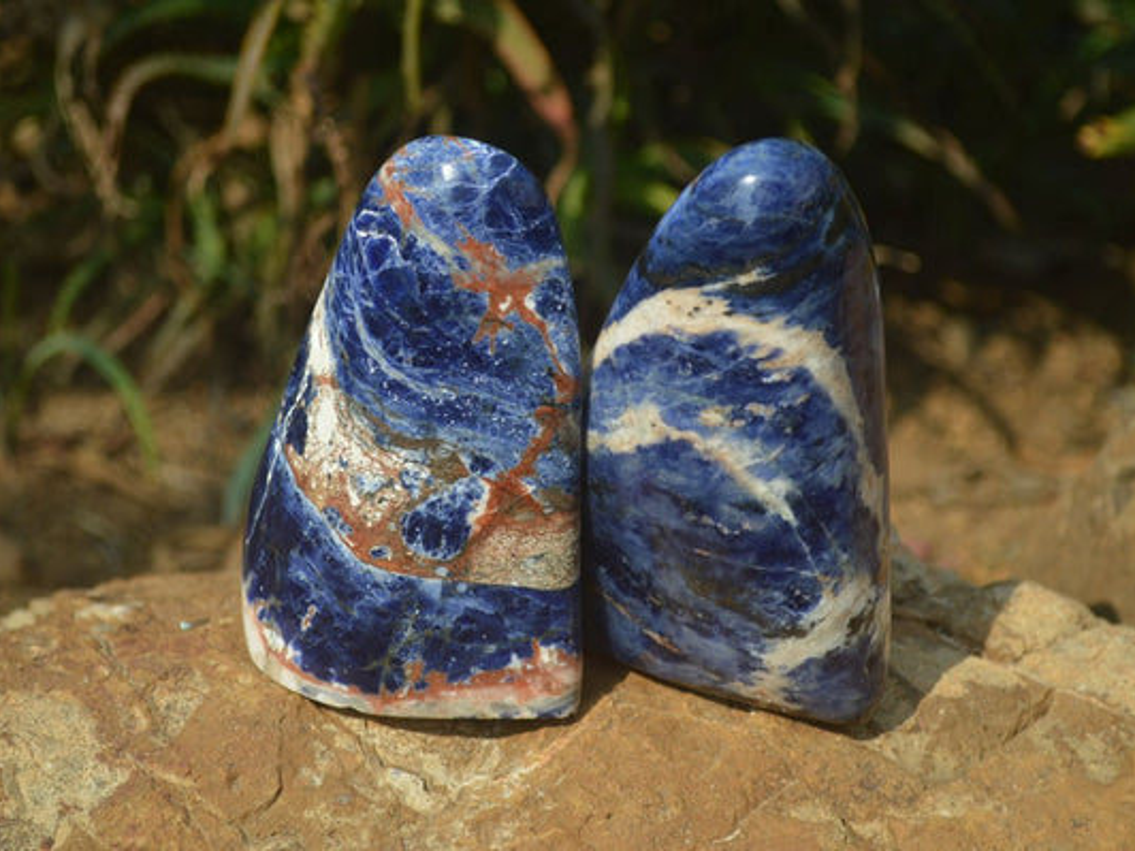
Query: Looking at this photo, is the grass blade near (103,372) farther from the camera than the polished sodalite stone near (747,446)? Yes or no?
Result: yes
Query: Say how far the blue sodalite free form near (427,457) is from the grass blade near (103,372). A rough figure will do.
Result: roughly 276 millimetres
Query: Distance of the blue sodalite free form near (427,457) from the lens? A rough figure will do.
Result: roughly 415 millimetres
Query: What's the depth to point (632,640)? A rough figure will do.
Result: roughly 442 millimetres
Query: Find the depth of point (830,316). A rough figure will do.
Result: roughly 403 millimetres
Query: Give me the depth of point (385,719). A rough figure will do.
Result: roughly 438 millimetres
